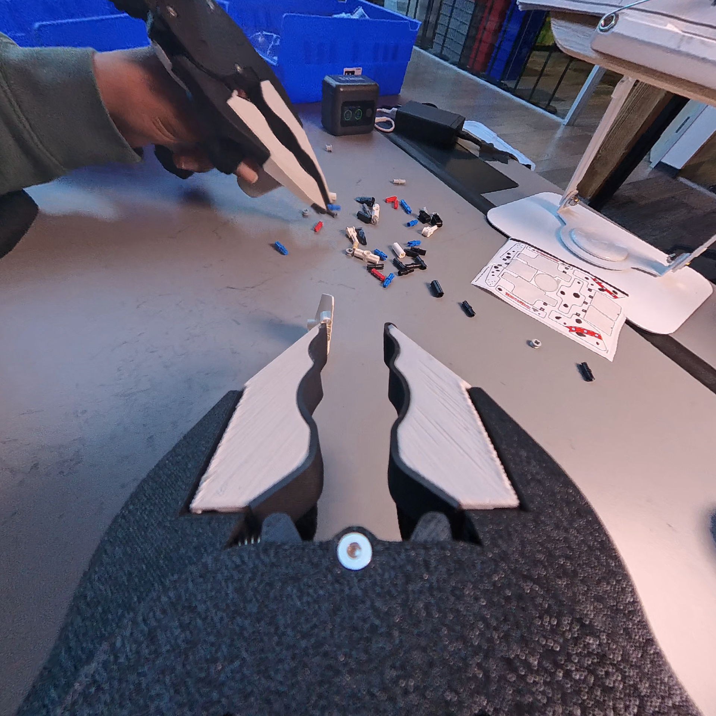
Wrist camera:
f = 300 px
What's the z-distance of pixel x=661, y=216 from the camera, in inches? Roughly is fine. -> Somewhere near 83 in.
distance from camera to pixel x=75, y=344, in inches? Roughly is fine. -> Somewhere near 8 in.
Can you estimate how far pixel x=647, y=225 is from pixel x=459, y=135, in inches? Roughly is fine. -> I get 93 in.
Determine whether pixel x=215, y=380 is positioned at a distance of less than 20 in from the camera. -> Yep
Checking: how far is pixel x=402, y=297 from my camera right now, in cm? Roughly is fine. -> Roughly 27 cm from the viewpoint.
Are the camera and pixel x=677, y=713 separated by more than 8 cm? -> Nope
